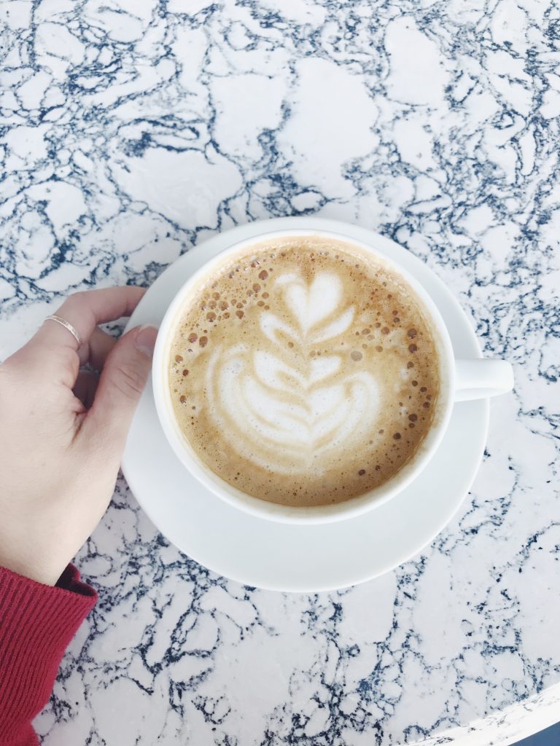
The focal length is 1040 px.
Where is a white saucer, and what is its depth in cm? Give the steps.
Location: (296, 542)
Endpoints: (137, 495), (487, 432)
Span in pixels = sqrt((487 - 137)^2 + (495 - 432)^2) = 356 px
True span: about 14.4 cm
Depth = focal length * true span / span in pixels = 1040 * 14.4 / 356 = 42.1 cm
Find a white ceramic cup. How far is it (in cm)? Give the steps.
Location: (451, 391)
Endpoints: (155, 394), (507, 391)
Span in pixels = sqrt((507 - 155)^2 + (394 - 391)^2) = 352 px
True span: about 13.6 cm
Depth = focal length * true span / span in pixels = 1040 * 13.6 / 352 = 40.2 cm
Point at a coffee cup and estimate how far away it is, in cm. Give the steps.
Location: (439, 406)
Endpoints: (155, 355), (510, 387)
Span in pixels = sqrt((510 - 155)^2 + (387 - 355)^2) = 356 px
True span: about 13.9 cm
Depth = focal length * true span / span in pixels = 1040 * 13.9 / 356 = 40.6 cm
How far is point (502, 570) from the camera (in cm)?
44.8
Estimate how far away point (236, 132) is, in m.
0.463
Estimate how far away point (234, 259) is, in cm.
41.3
